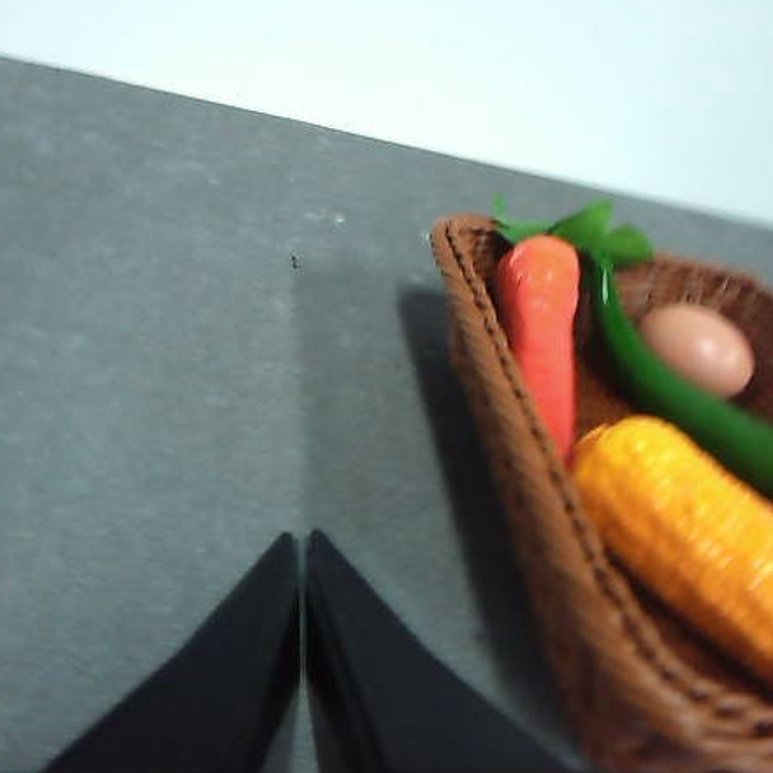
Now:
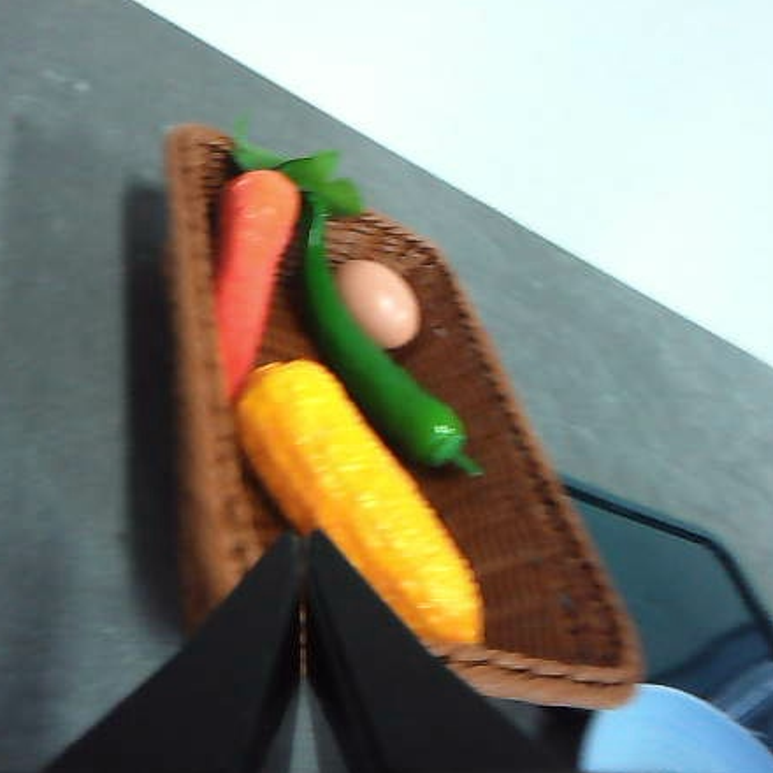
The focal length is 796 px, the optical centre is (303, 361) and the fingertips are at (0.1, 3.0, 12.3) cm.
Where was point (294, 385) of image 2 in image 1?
[633, 444]
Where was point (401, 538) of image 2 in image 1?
out of view
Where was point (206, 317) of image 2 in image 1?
[519, 388]
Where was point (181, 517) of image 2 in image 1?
[541, 612]
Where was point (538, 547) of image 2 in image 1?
out of view
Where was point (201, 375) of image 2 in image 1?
[530, 446]
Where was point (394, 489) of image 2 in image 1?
out of view
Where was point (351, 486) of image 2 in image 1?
[736, 549]
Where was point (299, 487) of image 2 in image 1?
[670, 559]
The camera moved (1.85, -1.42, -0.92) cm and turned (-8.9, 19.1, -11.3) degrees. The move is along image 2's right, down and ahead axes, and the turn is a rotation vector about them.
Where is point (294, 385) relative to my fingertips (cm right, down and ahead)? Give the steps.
Match in image 1: (633, 444)
Lens distortion: small
With the camera's turn undone = (633, 444) rotated by (8.9, -19.1, 11.3) degrees = (342, 351)
Shift in x = 342 - 294 = 48 px
Pixels from centre = 342 - 303 = 39 px
Depth = (focal length * move right - pixels from centre * move ahead) / shift = (796 * 1.85 - 39 * (-0.92)) / 48 = (1472.6 - (-35.88)) / 48 = 1508.48 / 48 = 31.4 cm
Right of the camera = (x - centre x) * depth / focal length = (294 - 303) * 31.4 / 796 = -0.4 cm
Down from the camera = (y - centre y) * depth / focal length = (385 - 361) * 31.4 / 796 = 0.9 cm
From the fingertips = (right, down, depth) - fingertips = (-0.4, 0.9, 31.4) - (0.1, 3.0, 12.3) = (-0.5, -2.1, 19.1) cm
Would closing now pinch that exact spot? no
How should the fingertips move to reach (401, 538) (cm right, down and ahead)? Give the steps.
Match in image 1: out of view, so can't triangulate
Depth by eye: about 30.2 cm
Right of the camera = (x - centre x) * depth / focal length = (401 - 303) * 30.2 / 796 = 3.7 cm
Down from the camera = (y - centre y) * depth / focal length = (538 - 361) * 30.2 / 796 = 6.7 cm
From the fingertips = (right, down, depth) - fingertips = (3.7, 6.7, 30.2) - (0.1, 3.0, 12.3) = (3.6, 3.7, 17.9) cm
Would closing now pinch that exact spot? no
